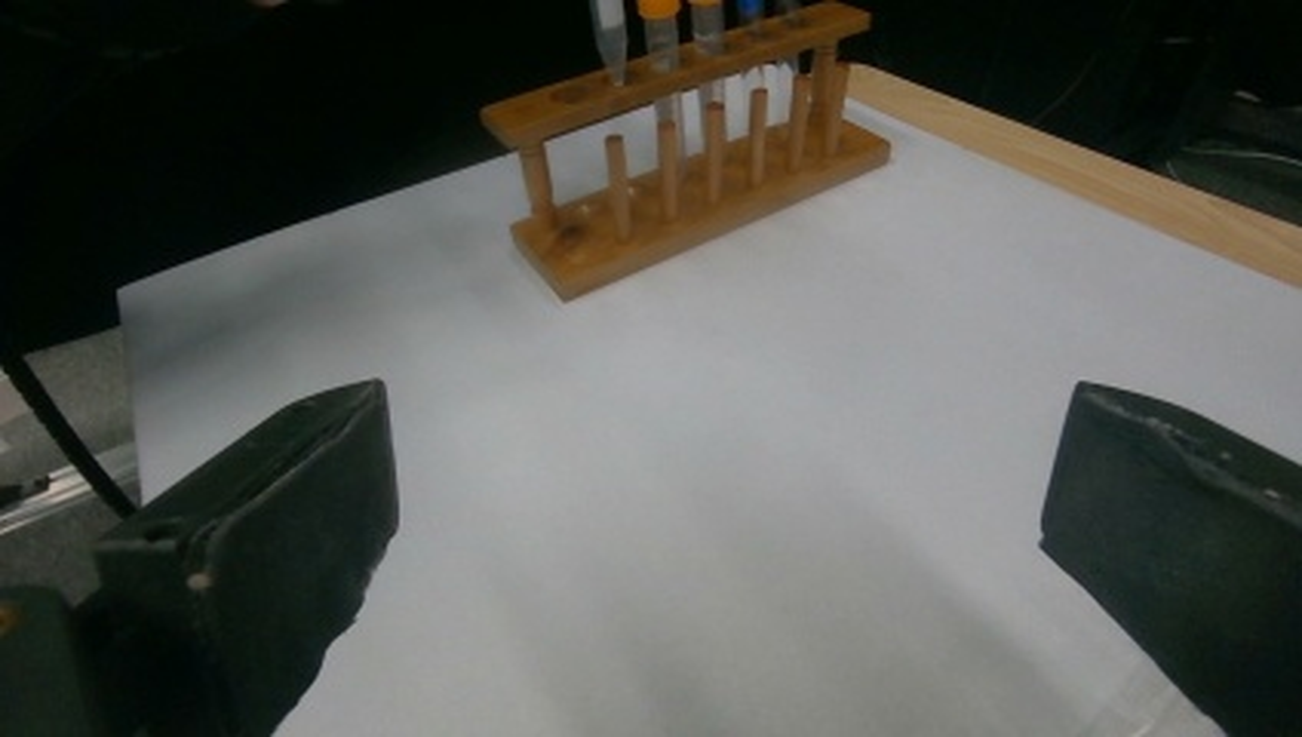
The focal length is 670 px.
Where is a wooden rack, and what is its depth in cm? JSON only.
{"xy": [594, 237], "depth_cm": 37.1}
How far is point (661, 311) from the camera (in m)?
0.344
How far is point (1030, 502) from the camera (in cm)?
25.1
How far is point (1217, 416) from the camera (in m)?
0.273
